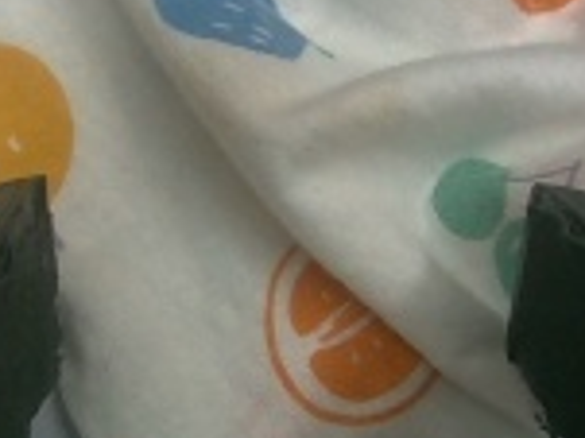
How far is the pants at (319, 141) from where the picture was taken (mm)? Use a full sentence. The camera is separated from the pants at (319, 141) by 113 millimeters.
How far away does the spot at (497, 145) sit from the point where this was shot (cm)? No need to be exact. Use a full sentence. From the viewpoint of this photo, the spot at (497, 145) is 11 centimeters away.
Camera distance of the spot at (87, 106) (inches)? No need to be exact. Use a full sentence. The camera sees the spot at (87, 106) at a depth of 5 inches.
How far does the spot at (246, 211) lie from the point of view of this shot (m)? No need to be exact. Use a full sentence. The distance between the lens and the spot at (246, 211) is 0.12 meters.
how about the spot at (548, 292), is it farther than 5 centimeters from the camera yes
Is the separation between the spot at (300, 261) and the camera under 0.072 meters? no
